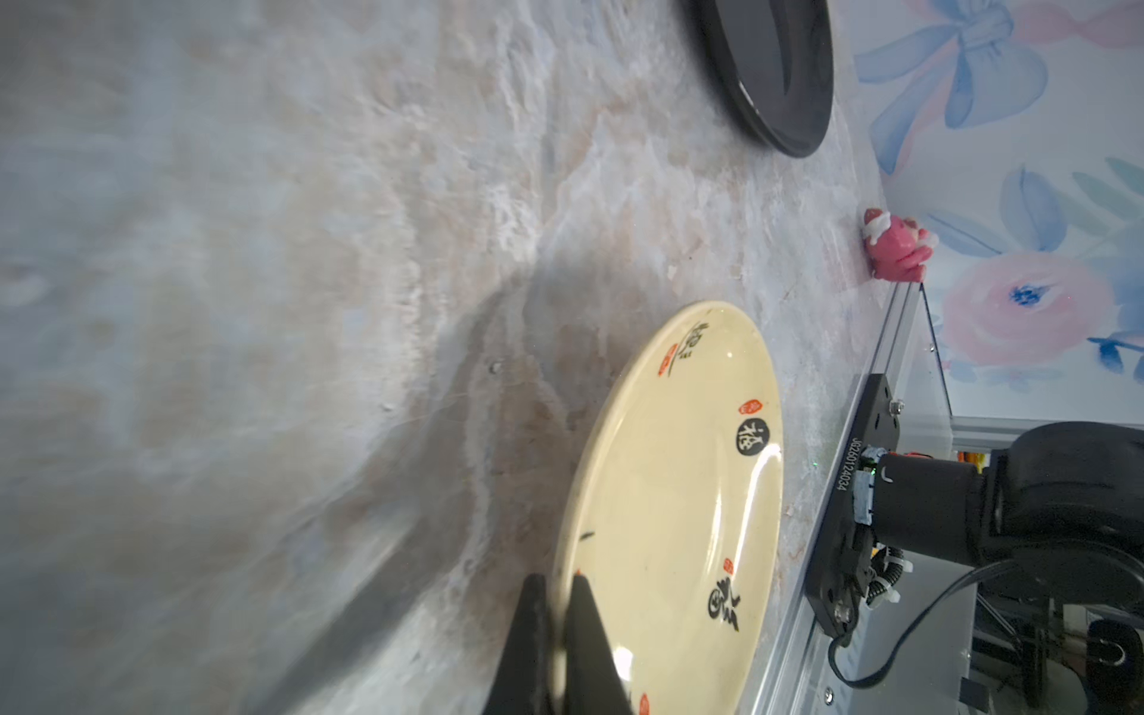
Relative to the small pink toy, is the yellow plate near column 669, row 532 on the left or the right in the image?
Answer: left
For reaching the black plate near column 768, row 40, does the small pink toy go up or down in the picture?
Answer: up
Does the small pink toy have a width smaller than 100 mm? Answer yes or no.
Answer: yes
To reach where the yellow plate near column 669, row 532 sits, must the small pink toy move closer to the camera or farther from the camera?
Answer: closer
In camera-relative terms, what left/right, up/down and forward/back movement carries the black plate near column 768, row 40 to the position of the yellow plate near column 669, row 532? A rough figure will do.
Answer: left 76 mm, down 235 mm, back 71 mm
